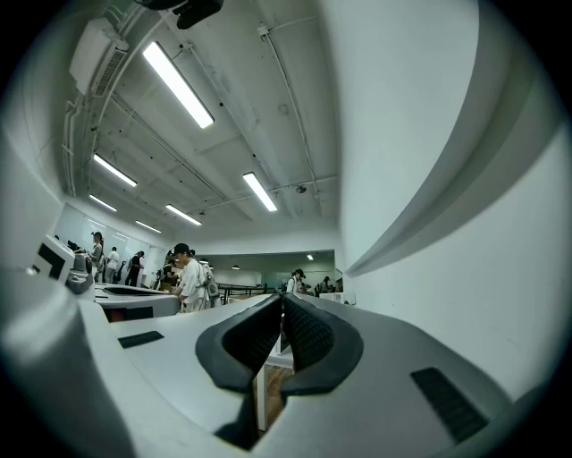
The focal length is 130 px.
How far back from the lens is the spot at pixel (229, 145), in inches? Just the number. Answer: 84.5
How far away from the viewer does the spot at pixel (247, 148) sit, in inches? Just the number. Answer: 87.0
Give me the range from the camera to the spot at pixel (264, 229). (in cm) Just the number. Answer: 433.4
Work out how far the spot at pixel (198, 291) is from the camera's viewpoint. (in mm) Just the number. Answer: 1364
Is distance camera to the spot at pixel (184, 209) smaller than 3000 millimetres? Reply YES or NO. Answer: NO.
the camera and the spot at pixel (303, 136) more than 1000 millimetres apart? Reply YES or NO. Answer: YES.
